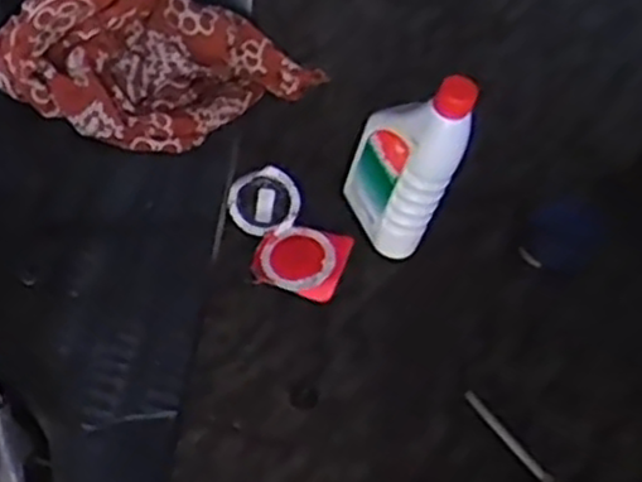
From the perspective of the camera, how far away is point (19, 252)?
0.413m

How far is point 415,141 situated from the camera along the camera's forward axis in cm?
72.8

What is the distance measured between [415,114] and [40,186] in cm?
35.0

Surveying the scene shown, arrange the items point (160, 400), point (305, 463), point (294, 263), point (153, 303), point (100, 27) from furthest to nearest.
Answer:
point (294, 263), point (305, 463), point (100, 27), point (153, 303), point (160, 400)

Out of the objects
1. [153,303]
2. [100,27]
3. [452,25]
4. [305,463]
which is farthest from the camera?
[452,25]

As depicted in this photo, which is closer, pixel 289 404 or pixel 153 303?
pixel 153 303

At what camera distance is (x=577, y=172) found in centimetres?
92.5

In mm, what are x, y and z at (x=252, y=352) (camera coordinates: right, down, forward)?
(-58, 95, 751)

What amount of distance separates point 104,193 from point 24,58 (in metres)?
0.092

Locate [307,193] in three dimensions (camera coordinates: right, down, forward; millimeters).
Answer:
(-14, -44, 830)

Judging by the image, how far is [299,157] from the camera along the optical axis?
0.839m

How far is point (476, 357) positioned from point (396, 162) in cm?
18.2

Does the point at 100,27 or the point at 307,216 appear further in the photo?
the point at 307,216

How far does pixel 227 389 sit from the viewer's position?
28.71 inches

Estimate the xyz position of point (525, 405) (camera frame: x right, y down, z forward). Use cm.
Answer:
(16.7, 13.7, 76.5)

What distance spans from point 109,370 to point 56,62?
8.41 inches

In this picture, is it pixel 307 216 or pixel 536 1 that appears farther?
pixel 536 1

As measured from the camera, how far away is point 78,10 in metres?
0.488

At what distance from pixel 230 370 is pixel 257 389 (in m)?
0.028

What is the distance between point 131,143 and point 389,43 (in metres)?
0.557

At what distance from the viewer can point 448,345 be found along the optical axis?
0.789 m

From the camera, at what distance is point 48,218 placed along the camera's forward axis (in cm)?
43.6

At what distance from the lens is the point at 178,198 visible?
47.8 centimetres
